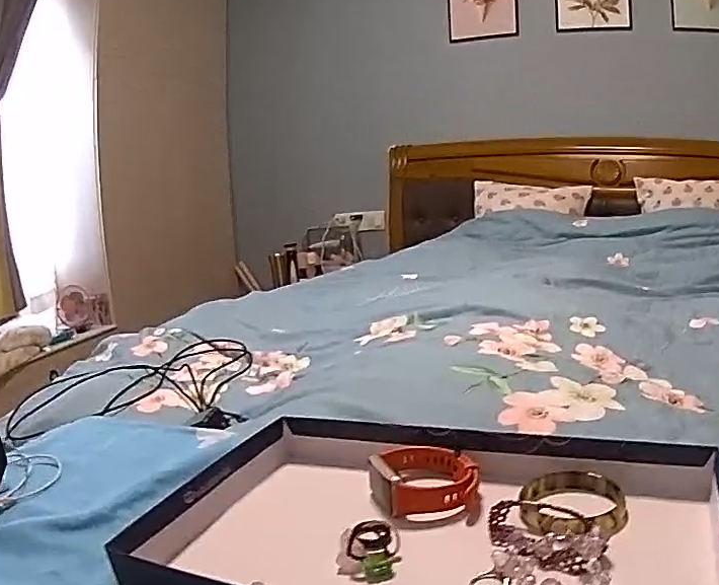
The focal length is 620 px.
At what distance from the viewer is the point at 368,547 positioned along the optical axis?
307mm

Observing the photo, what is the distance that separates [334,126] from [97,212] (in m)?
1.100

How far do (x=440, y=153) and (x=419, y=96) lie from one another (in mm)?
291

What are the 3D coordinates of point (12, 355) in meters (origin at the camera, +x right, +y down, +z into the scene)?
(-1.317, 0.152, 2.078)

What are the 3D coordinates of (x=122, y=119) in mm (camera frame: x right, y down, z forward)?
(-1056, -784, 2524)

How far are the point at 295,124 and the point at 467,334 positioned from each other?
7.462 feet

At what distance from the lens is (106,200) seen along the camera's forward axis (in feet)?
8.180

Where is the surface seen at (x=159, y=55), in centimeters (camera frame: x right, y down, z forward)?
(-96.8, -112.4, 266.7)

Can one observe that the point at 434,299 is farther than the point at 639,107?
No

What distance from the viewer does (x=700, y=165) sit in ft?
6.455

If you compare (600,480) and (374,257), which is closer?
(600,480)

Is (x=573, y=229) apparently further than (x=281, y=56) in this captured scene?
No

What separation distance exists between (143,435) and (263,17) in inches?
111.77

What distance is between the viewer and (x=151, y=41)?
261.7cm

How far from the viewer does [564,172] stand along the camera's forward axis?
87.77 inches

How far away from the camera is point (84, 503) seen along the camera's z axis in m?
0.398

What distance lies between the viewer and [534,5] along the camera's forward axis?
2263mm

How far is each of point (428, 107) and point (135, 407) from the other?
2004 millimetres

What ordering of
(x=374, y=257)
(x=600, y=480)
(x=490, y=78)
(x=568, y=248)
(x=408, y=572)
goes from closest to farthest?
1. (x=408, y=572)
2. (x=600, y=480)
3. (x=568, y=248)
4. (x=490, y=78)
5. (x=374, y=257)

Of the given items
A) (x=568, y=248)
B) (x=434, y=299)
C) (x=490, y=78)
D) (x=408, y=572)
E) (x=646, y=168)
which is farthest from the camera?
(x=490, y=78)

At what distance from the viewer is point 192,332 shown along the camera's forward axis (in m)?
1.289

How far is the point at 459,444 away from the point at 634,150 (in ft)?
6.730

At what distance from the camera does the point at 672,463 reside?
321 millimetres
